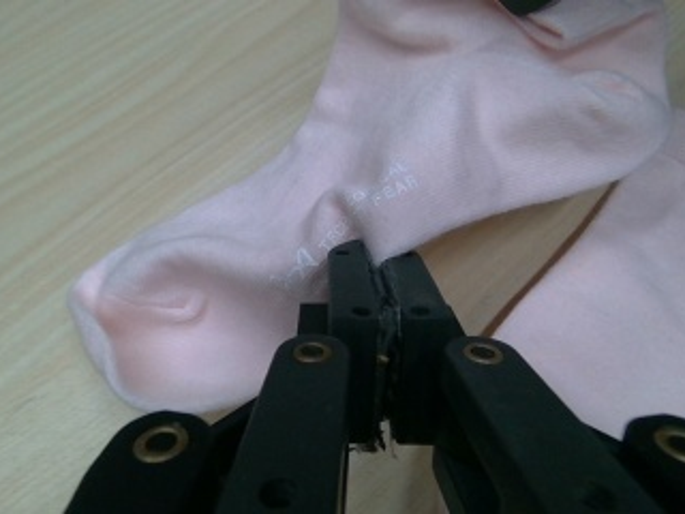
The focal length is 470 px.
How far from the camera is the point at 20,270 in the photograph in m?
0.148

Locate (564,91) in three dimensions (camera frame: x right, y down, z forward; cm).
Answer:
(5.1, -3.8, 10.7)

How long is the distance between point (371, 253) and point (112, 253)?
3.58 inches

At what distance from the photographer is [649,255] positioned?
13.5 cm

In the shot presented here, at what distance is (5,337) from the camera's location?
5.45 inches

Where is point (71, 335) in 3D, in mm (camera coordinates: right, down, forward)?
(-82, 24, 138)

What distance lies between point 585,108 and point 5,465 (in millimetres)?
172

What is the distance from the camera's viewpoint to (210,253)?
0.350ft

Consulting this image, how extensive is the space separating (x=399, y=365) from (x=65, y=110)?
17.4cm

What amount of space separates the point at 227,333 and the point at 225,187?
6.2 cm

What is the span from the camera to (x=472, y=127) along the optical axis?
0.115 metres

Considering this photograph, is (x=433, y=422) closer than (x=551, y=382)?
Yes

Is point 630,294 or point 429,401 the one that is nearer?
point 429,401

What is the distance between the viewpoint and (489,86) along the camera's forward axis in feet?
0.351

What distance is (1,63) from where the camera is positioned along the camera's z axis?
19.6 cm

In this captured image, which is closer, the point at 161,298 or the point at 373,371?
the point at 373,371

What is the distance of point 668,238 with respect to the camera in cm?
13.7
